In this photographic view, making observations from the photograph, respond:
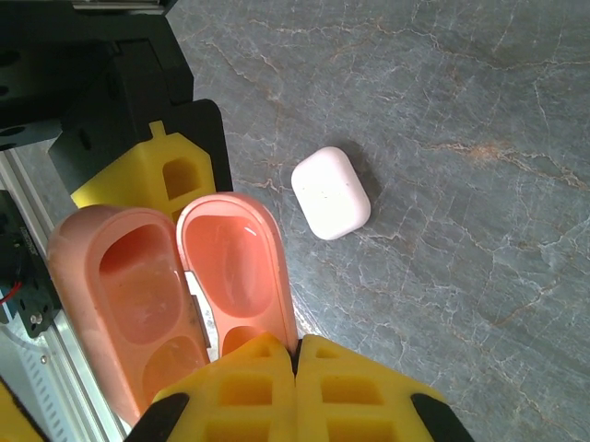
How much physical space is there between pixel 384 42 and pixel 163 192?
208 millimetres

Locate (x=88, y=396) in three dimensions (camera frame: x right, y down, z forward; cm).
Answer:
(-22.5, 19.2, 38.3)

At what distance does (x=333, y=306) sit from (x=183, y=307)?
0.184 meters

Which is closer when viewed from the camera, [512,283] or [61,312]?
[512,283]

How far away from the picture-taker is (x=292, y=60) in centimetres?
27.6

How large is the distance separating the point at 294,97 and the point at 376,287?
0.153 meters

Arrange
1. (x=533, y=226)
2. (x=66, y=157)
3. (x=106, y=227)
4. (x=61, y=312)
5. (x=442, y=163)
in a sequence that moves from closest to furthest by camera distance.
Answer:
(x=106, y=227)
(x=66, y=157)
(x=533, y=226)
(x=442, y=163)
(x=61, y=312)

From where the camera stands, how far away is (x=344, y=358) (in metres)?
0.076

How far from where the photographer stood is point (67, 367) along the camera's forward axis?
1.328ft

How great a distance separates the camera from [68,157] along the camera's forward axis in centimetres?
10.9

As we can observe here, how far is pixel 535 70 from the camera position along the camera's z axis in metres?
0.201

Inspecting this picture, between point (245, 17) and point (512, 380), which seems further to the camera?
point (245, 17)

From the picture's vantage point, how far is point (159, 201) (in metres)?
0.094

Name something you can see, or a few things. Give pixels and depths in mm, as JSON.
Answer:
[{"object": "closed white rounded case", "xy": [331, 192], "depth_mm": 237}]

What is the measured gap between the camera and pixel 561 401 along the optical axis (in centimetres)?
19.2

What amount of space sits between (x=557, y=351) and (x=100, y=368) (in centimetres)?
22.0

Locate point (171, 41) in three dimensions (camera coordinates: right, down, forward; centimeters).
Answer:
(-3.3, -4.5, 9.2)

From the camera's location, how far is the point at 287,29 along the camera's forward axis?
27.9 centimetres
